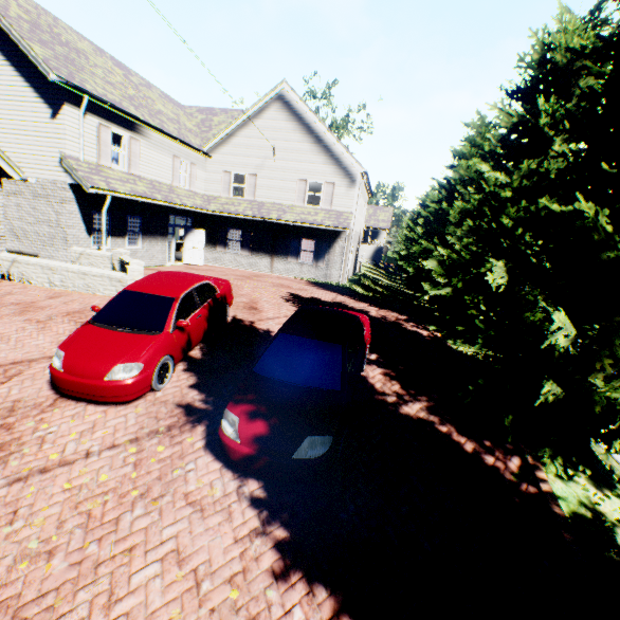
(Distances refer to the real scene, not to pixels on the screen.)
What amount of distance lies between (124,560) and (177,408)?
2.71 meters

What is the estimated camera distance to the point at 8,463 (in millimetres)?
4998

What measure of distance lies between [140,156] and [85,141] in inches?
116

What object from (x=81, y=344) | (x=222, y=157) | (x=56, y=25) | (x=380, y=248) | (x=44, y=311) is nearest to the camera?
(x=81, y=344)

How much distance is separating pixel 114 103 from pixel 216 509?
16.6 metres

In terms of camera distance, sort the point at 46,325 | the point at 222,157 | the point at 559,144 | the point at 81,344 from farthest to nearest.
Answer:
the point at 222,157 > the point at 559,144 > the point at 46,325 > the point at 81,344

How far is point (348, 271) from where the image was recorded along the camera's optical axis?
23749 mm

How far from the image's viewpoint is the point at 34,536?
4.08 meters

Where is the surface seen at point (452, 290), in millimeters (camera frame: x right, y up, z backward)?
(4694, 646, -11084)

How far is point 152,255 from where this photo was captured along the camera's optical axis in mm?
18586

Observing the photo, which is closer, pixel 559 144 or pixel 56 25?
pixel 559 144

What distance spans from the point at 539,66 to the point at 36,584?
15.3 meters

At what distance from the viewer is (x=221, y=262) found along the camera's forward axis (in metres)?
23.1

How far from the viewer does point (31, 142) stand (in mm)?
13122

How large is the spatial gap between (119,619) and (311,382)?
11.6ft

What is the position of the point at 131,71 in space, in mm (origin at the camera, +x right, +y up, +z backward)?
(-11038, 14789, -21210)

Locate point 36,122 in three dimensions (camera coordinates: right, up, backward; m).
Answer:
(-10.27, 7.06, -12.91)

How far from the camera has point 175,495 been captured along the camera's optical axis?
4.75 m

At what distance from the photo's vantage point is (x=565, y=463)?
5.83 meters

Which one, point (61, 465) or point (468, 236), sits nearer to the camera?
point (61, 465)

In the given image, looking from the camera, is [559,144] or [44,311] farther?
[559,144]

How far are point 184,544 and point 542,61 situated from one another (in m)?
14.2

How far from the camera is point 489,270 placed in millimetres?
11098
